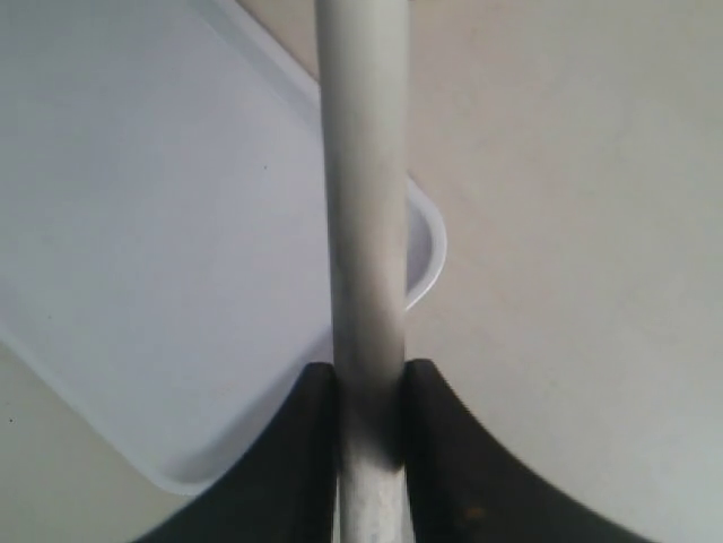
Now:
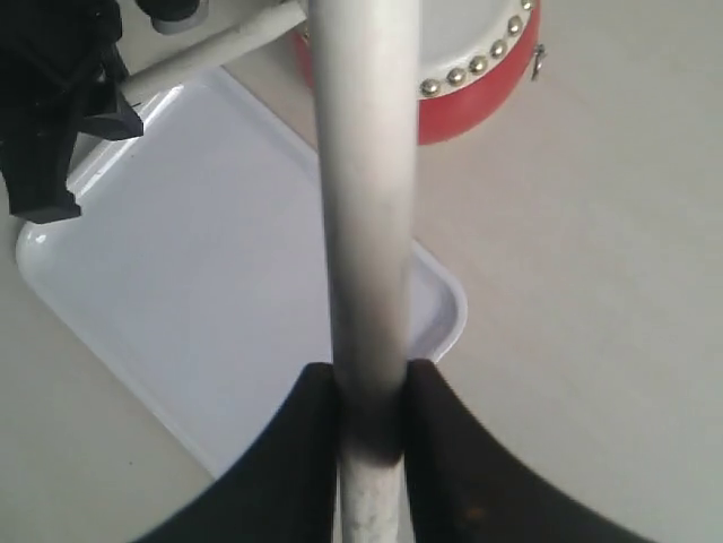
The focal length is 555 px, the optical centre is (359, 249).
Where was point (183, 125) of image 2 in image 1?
out of view
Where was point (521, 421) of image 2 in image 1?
[506, 388]
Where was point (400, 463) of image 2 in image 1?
moved
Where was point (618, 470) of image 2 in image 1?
[622, 449]
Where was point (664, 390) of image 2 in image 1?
[695, 357]
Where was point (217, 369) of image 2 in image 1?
[113, 310]
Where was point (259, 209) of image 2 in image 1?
[161, 92]
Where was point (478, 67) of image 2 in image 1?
out of view
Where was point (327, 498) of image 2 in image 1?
on the gripper
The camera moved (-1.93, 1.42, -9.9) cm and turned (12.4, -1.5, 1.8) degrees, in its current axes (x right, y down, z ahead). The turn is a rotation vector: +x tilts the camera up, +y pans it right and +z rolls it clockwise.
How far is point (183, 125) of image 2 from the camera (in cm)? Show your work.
Same point in image 1: out of view, so can't triangulate
Estimated depth ≈ 38.3 cm
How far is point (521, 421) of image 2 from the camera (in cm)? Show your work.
Same point in image 1: (506, 388)
Lens distortion: small
With the camera's turn undone = (506, 388) rotated by (-12.4, 1.5, -1.8) degrees = (541, 521)
Disparity in y = 521 - 421 = 100 px
Pixels from centre = 521 - 249 = 272 px
Depth = (focal length · move down - pixels from centre · move ahead) / disparity = (555 · 1.42 - 272 · (-9.9)) / 100 = (788.1 - (-2692.8)) / 100 = 3480.9 / 100 = 34.8 cm
